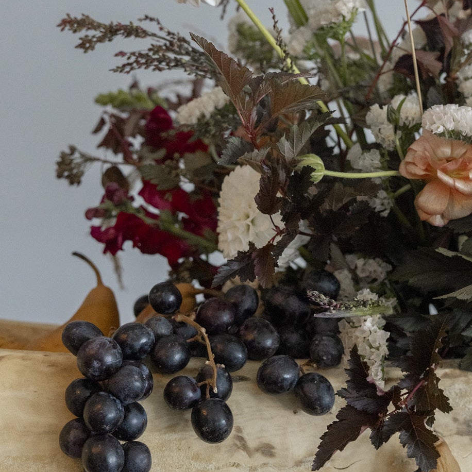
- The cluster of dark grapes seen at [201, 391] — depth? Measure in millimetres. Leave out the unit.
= 664
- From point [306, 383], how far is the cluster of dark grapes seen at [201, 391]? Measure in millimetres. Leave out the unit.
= 64
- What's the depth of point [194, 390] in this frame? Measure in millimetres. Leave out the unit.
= 655
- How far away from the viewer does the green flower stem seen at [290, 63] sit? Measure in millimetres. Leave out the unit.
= 706
